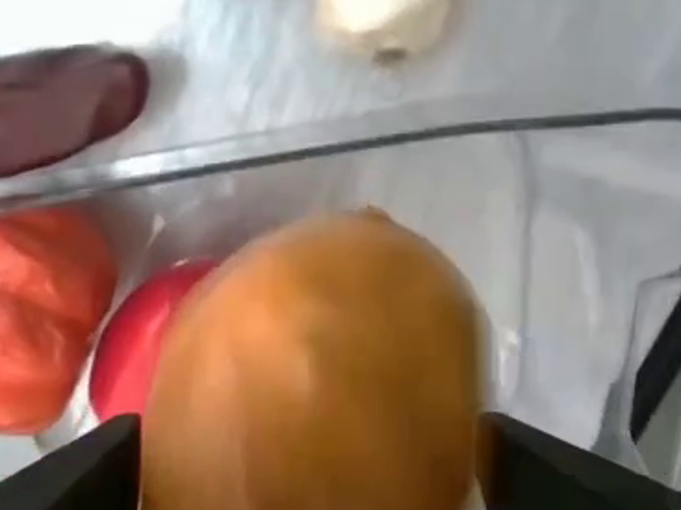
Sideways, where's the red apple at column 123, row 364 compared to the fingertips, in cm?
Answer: 5.1 centimetres to the left
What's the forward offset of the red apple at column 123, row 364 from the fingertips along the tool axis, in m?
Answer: 0.075 metres
